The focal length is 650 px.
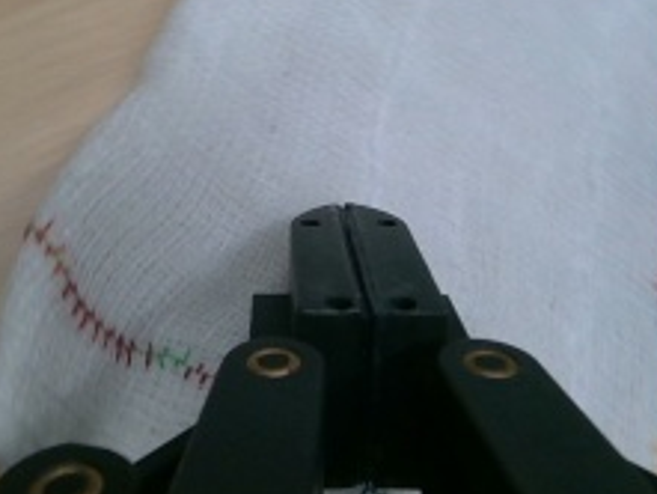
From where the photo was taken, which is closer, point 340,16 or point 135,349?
point 135,349

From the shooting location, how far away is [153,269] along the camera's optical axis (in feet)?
0.338

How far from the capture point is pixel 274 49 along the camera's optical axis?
0.481ft

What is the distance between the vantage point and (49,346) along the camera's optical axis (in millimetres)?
93

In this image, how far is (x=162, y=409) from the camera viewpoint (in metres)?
0.094

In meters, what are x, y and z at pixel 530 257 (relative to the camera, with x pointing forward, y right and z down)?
(0.157, 0.047, 0.002)

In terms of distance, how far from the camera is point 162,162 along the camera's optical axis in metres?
0.127

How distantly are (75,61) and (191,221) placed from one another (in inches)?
1.79

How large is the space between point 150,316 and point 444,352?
48 mm

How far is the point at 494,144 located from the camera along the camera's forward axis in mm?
164

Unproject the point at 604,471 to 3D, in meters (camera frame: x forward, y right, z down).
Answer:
(0.056, 0.023, 0.019)

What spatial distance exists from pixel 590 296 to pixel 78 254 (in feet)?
0.385

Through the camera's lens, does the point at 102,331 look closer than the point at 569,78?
Yes

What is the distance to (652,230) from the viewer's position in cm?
17.4

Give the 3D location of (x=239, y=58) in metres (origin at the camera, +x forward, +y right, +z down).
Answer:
(0.142, -0.020, -0.042)

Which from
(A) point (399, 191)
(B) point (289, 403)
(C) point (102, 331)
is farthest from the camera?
(A) point (399, 191)

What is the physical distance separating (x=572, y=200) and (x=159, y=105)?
0.344ft

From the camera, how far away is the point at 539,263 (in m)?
0.157

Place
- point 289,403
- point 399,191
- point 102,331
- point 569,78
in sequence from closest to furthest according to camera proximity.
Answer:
1. point 289,403
2. point 102,331
3. point 399,191
4. point 569,78

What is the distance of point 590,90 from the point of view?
183 millimetres

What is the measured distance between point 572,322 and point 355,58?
80mm

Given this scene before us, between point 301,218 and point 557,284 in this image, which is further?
point 557,284

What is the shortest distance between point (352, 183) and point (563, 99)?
0.074 meters
